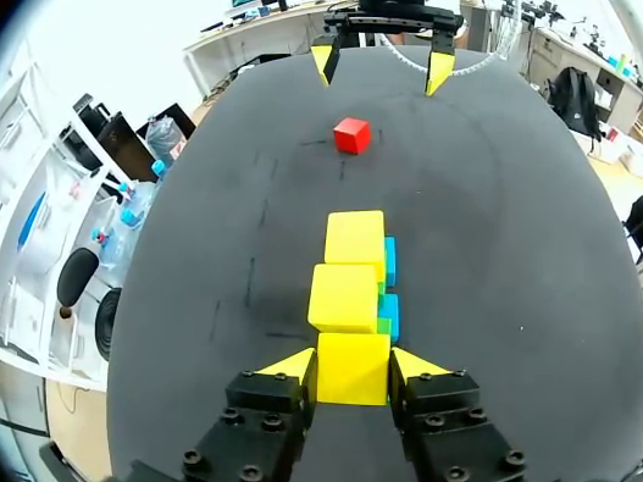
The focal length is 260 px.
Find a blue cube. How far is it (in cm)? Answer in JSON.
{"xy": [387, 303], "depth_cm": 17.4}
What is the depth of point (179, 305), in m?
0.224
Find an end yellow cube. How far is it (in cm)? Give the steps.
Position in the image: (355, 233)
Edges: (325, 247), (383, 247)
Span in pixels = 383 - 325 = 58 px
True span ~ 3.0 cm
Depth = focal length * true span / span in pixels = 260 * 3.0 / 58 = 13.4 cm
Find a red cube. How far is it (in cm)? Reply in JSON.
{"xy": [353, 132], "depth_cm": 26.3}
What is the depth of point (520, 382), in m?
0.158
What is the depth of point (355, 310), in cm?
10.9
